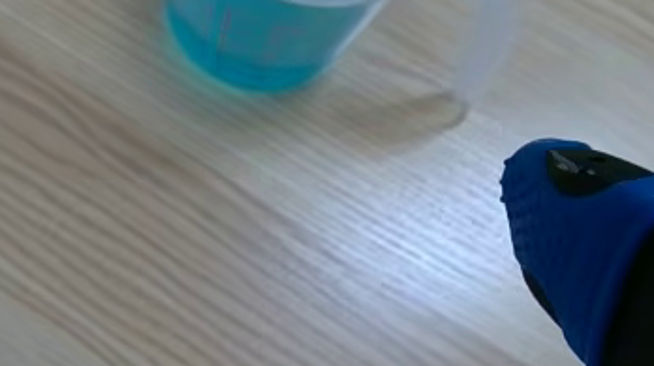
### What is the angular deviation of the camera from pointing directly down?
23°

